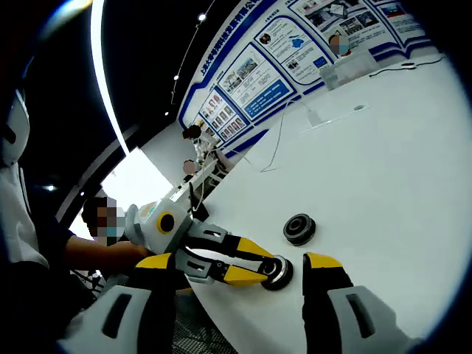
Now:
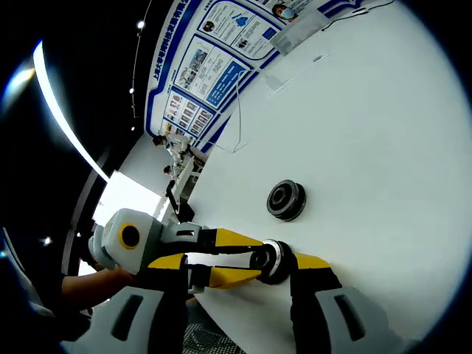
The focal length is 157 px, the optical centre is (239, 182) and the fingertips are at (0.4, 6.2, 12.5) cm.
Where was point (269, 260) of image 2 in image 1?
[275, 270]
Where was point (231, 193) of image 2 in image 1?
[252, 209]
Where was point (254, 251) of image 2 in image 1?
[264, 261]
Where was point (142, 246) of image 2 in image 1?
[172, 234]
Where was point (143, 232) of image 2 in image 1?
[177, 223]
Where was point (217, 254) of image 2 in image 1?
[233, 257]
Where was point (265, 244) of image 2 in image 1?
[275, 258]
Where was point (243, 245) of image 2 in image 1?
[258, 254]
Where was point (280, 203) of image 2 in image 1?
[295, 231]
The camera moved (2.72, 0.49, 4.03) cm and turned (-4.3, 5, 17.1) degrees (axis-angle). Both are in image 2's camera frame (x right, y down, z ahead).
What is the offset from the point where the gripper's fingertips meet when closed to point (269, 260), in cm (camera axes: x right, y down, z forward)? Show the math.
Same point in image 1: (275, 270)
Lens distortion: too large to triangulate
Estimated depth ≈ 12.2 cm
Right of the camera ≈ 2.6 cm
Down from the camera ≈ 6.8 cm
From the fingertips = (right, down, depth) - fingertips = (2.6, 6.8, 12.2) - (0.4, 6.2, 12.5) = (2.2, 0.6, -0.3) cm
Between the fingers? maybe
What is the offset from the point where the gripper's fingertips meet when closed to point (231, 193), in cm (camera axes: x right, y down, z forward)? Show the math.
Same point in image 1: (252, 209)
Lens distortion: small
Corrected for the turn = (252, 209) rotated by (4.3, -5, -17.1) degrees = (244, 194)
Shift in x = 244 - 231 = 13 px
Pixels from centre = 244 - 239 = 5 px
Depth = (focal length × move right - pixels from centre × move ahead) / shift = (157 × 2.72 - 5 × 4.03) / 13 = (427.04 - 20.15) / 13 = 406.89 / 13 = 31.3 cm
Right of the camera ≈ -1.4 cm
Down from the camera ≈ 2.2 cm
From the fingertips = (right, down, depth) - fingertips = (-1.4, 2.2, 31.3) - (0.4, 6.2, 12.5) = (-1.8, -4.0, 18.8) cm
Between the fingers? no
